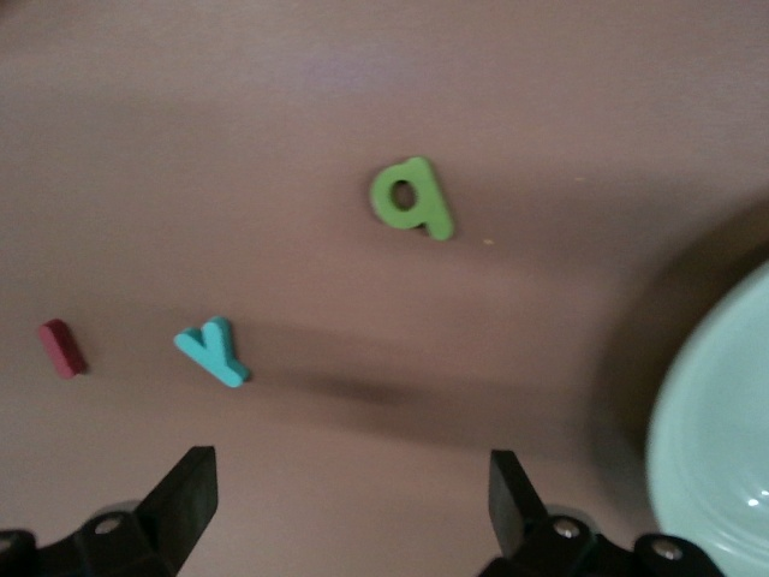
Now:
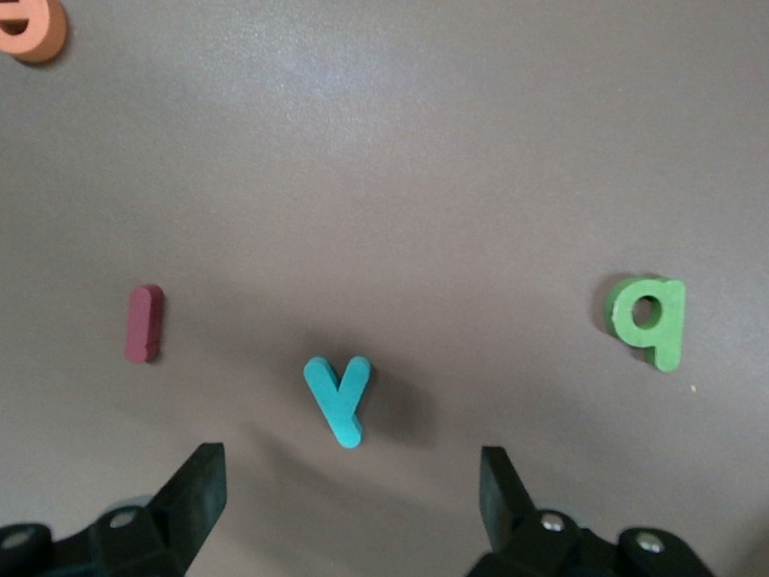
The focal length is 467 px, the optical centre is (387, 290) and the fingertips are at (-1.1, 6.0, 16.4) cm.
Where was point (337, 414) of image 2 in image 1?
[215, 366]
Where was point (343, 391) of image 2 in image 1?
[210, 348]
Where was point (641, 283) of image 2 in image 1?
[386, 172]
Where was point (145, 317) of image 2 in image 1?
[56, 345]
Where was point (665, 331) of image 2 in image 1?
[426, 206]
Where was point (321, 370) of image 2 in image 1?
[187, 338]
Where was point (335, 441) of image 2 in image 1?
[226, 386]
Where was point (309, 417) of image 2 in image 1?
[199, 375]
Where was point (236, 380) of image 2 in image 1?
[142, 365]
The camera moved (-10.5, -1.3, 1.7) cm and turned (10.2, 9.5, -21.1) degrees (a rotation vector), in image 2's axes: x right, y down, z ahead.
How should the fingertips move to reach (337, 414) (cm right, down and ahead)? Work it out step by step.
In image 1: (215, 366)
Lens distortion: small
Without the rotation = (215, 366) rotated by (-10.2, -9.5, 21.1) degrees = (79, 371)
Parallax in x = 79 - 337 = -258 px
Pixels from centre = 79 - 387 = -308 px
Depth = (focal length × move right - pixels from centre × move ahead) / parallax = (467 × (-10.5) - (-308) × 1.7) / (-258) = (-4903.5 - (-523.6)) / (-258) = -4379.9 / (-258) = 17.0 cm
Right of the camera = (x - centre x) × depth / focal length = (337 - 387) × 17.0 / 467 = -1.8 cm
Down from the camera = (y - centre y) × depth / focal length = (414 - 290) × 17.0 / 467 = 4.5 cm
From the fingertips = (right, down, depth) - fingertips = (-1.8, 4.5, 17.0) - (-1.1, 6.0, 16.4) = (-0.7, -1.5, 0.6) cm
Would closing now pinch that exact spot? maybe
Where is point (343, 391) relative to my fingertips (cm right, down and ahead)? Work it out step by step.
In image 1: (210, 348)
Lens distortion: small
Without the rotation = (210, 348) rotated by (-10.2, -9.5, 21.1) degrees = (83, 350)
Parallax in x = 83 - 343 = -260 px
Pixels from centre = 83 - 387 = -304 px
Depth = (focal length × move right - pixels from centre × move ahead) / parallax = (467 × (-10.5) - (-304) × 1.7) / (-260) = (-4903.5 - (-516.8)) / (-260) = -4386.7 / (-260) = 16.9 cm
Right of the camera = (x - centre x) × depth / focal length = (343 - 387) × 16.9 / 467 = -1.6 cm
Down from the camera = (y - centre y) × depth / focal length = (391 - 290) × 16.9 / 467 = 3.7 cm
From the fingertips = (right, down, depth) - fingertips = (-1.6, 3.7, 16.9) - (-1.1, 6.0, 16.4) = (-0.5, -2.3, 0.5) cm
Would closing now pinch that exact spot? no
